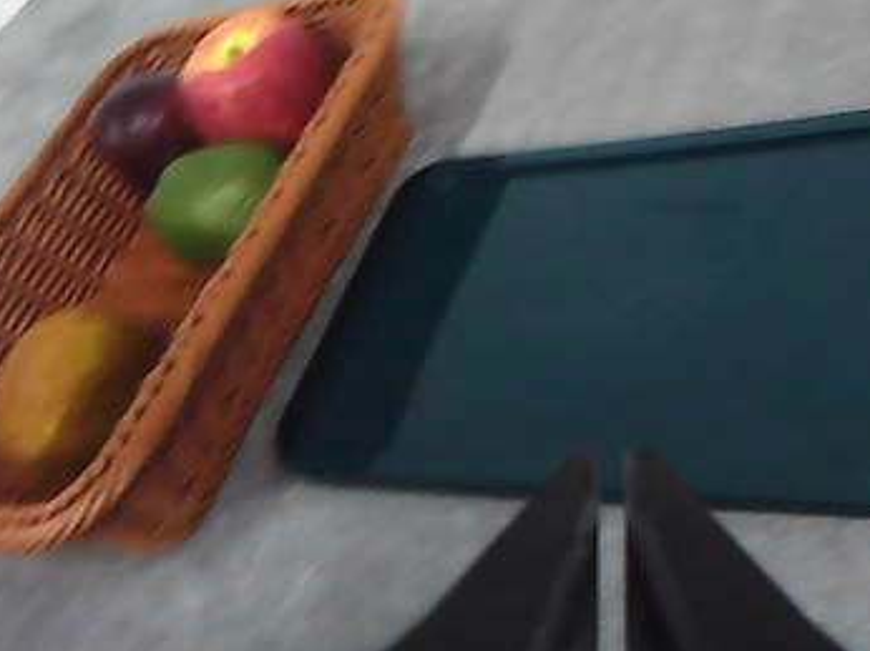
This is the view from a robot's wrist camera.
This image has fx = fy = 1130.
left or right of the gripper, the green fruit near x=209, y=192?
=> Left, no doubt.
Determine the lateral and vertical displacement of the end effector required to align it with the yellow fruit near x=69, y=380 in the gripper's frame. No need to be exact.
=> Move the gripper 21 cm left and 15 cm down.
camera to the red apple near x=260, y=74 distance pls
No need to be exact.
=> Close to 50 cm.
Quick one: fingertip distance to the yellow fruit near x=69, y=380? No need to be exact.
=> Distance is 38 cm.
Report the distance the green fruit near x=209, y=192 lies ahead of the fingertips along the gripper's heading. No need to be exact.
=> 34 cm along the approach axis.
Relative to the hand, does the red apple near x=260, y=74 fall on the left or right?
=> Left, as far as I can tell.
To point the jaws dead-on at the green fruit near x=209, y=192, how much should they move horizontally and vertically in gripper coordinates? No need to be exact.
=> To center the green fruit near x=209, y=192 on the tool axis, the gripper moves 17 cm left and 9 cm down.
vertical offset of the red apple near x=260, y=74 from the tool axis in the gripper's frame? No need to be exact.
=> The TCP, moving up or down in the gripper frame to center on the red apple near x=260, y=74, needs to go 5 cm down.
